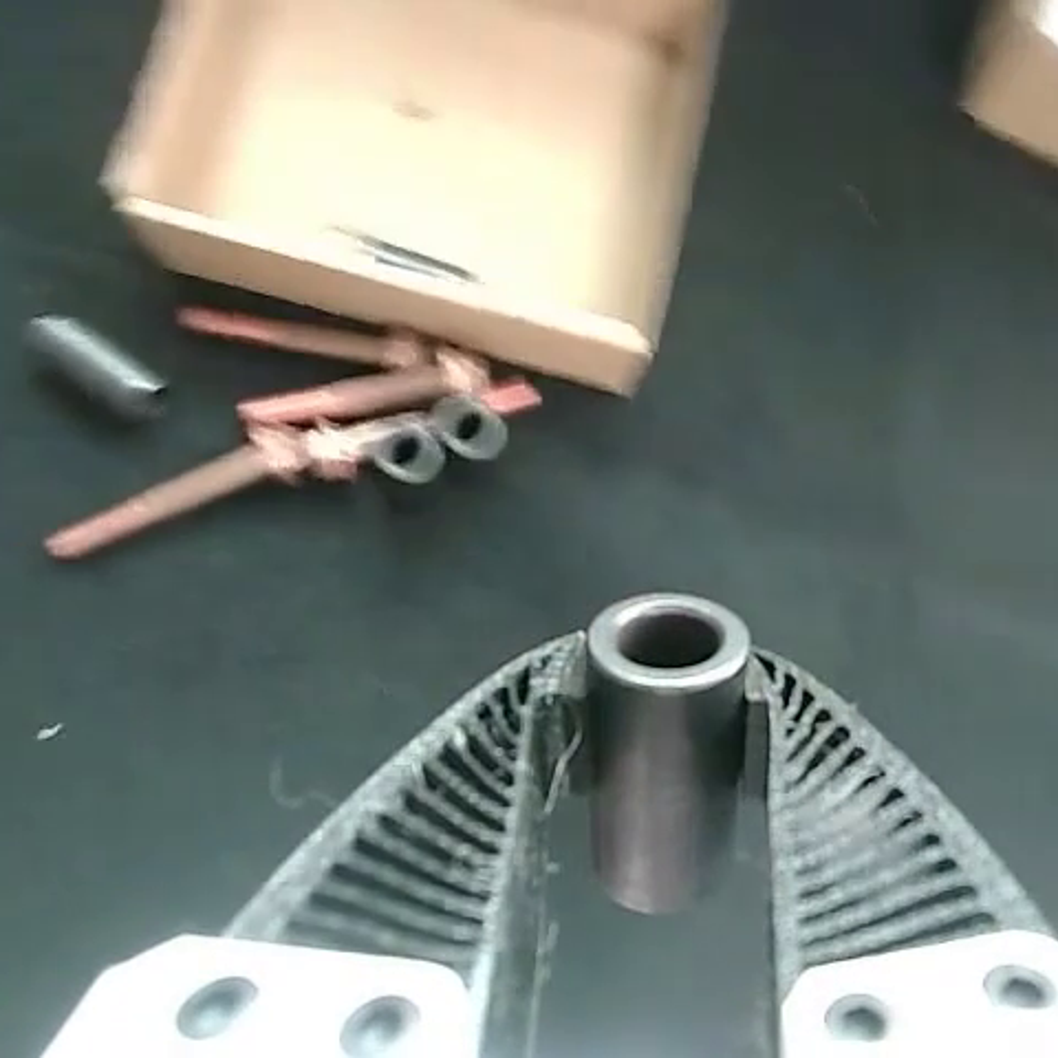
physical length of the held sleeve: 0.042 m
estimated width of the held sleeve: 0.019 m
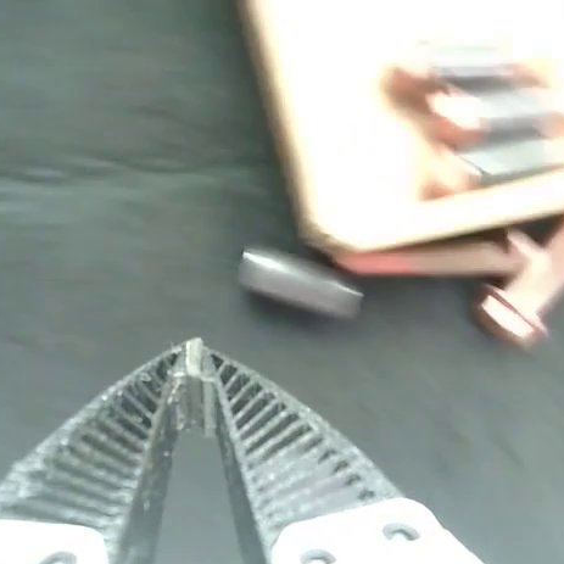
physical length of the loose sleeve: 0.045 m
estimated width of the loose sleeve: 0.017 m
